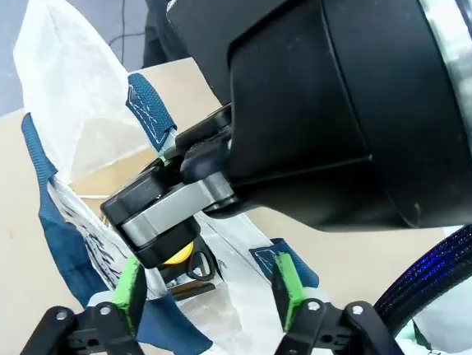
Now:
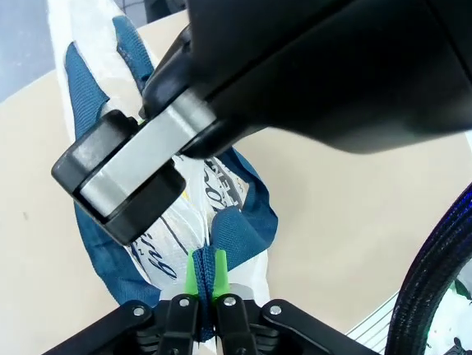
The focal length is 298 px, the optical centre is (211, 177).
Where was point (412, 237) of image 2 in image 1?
[375, 291]
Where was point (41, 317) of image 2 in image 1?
[14, 336]
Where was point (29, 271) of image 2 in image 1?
[7, 289]
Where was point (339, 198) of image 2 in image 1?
[309, 252]
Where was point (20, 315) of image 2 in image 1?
out of view
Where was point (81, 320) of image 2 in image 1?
hidden
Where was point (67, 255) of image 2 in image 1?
[46, 280]
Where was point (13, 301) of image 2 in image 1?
out of view
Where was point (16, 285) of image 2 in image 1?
out of view
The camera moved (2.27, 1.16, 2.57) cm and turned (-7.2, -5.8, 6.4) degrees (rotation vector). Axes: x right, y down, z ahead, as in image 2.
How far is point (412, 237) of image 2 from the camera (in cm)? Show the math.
Match in image 1: (375, 291)
Lens distortion: too large to triangulate
Depth: about 46.5 cm
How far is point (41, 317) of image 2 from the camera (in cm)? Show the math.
Match in image 1: (14, 336)
Lens distortion: too large to triangulate
Depth: about 37.0 cm
